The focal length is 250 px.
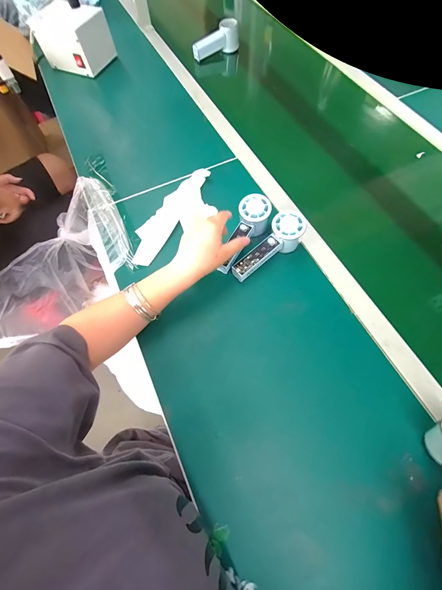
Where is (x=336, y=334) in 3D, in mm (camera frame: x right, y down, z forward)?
(205, 70, 438)

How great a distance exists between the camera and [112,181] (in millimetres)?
558

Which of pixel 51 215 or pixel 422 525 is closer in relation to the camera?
pixel 422 525

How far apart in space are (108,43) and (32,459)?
1.009m

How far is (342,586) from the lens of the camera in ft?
1.075

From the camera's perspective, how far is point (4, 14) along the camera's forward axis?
135.1 centimetres

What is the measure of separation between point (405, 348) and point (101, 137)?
31.46 inches

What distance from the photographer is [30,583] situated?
13.4 cm

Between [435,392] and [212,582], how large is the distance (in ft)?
1.230

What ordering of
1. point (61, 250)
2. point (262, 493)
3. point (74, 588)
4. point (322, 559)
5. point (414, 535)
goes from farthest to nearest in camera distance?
1. point (61, 250)
2. point (262, 493)
3. point (322, 559)
4. point (414, 535)
5. point (74, 588)

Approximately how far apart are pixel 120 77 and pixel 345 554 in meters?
1.189

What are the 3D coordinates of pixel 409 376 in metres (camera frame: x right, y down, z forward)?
(0.289, 0.125, 0.379)

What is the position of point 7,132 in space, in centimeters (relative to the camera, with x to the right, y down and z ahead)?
(-64.0, -48.7, 74.3)

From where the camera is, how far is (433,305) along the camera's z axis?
1.506 feet

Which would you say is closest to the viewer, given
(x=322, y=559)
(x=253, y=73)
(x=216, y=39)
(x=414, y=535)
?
(x=414, y=535)

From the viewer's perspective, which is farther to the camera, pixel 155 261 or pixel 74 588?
pixel 155 261

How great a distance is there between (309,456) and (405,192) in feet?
1.778

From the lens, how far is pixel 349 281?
0.438 m

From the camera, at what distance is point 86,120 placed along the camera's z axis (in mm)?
669

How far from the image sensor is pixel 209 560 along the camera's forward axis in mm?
213

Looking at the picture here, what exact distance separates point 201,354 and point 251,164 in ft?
1.432

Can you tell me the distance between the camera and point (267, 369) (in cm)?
46.5

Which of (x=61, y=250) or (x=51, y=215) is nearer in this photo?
(x=61, y=250)
